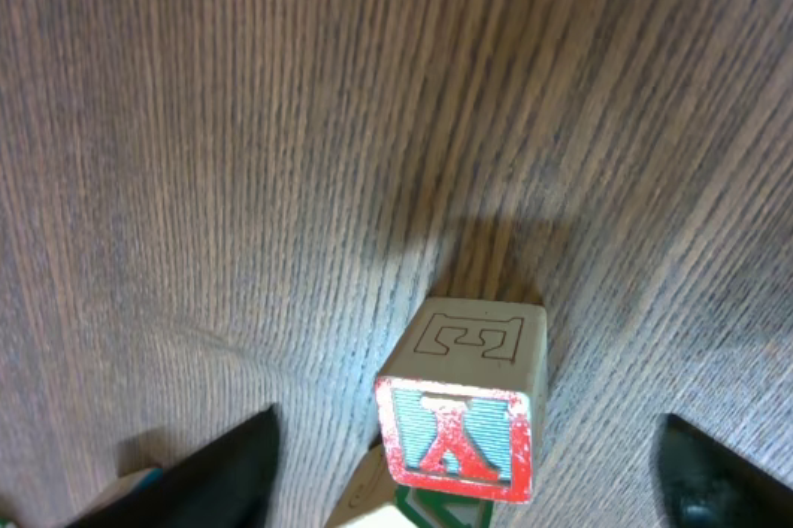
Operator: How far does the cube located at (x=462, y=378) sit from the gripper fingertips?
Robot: 15 millimetres, roughly.
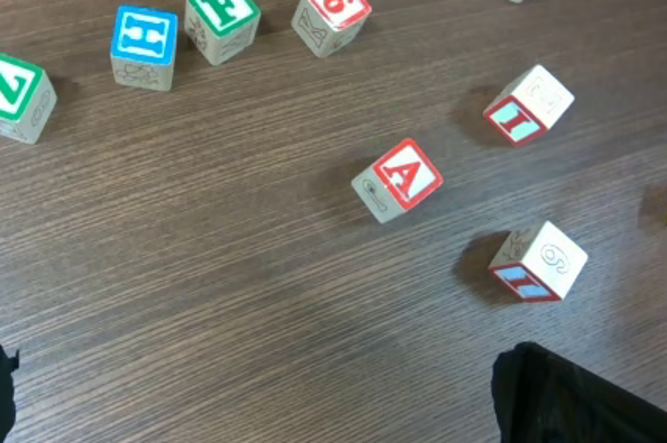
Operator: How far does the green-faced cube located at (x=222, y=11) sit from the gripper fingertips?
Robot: 215 millimetres, roughly.
